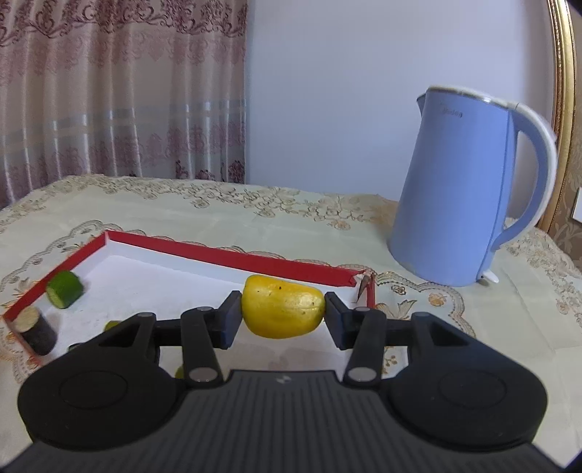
**Report the depth value at the yellow fruit located at (282,311). (Unit: centimetres) No need to be exact.**
~12 cm

**closer to camera: pixel (402,155) or pixel (298,354)?**
Pixel (298,354)

**Tell me the distance between pixel (402,155) and the yellow fruit located at (282,311). (Unit: centimetres) No need to be exact.**
~99 cm

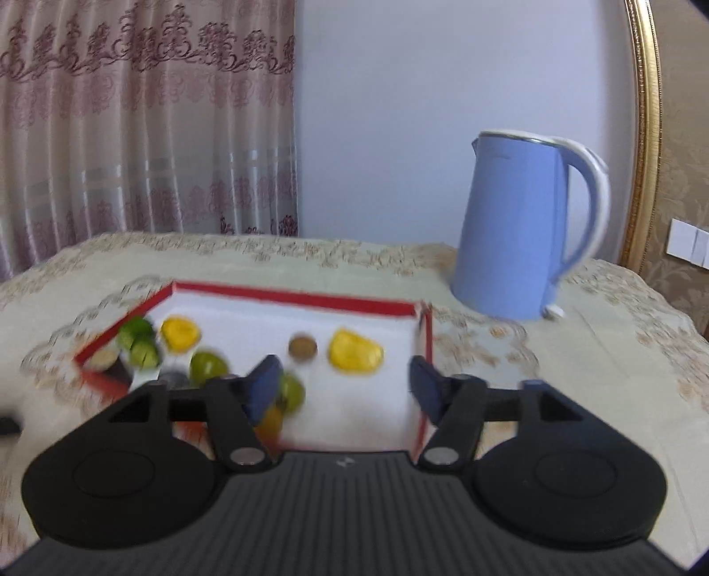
**Report the depth value at the light blue kettle located at (518,222). (Unit: centimetres) No need to be exact.**
~34 cm

**closer to camera: pixel (290,309) or the yellow fruit located at (356,352)?**
The yellow fruit located at (356,352)

**Tell me the distance between the small brown round fruit located at (302,347) and the yellow fruit located at (356,352). (Unit: centimetres) No need to be exact.**
~5 cm

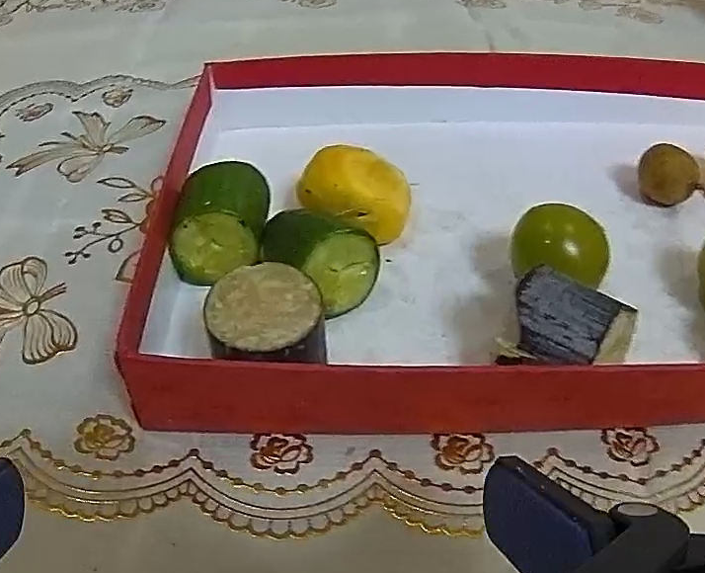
**Report the depth value at pixel (369,179). (Unit: centimetres) No need to be exact.**
~27 cm

**closer to camera: pixel (460,162) or pixel (254,440)?**
Pixel (254,440)

**Tell me the distance between the red tray located at (549,394) and pixel (254,440). (Unit: centimetres) No need to be exact.**
~8 cm

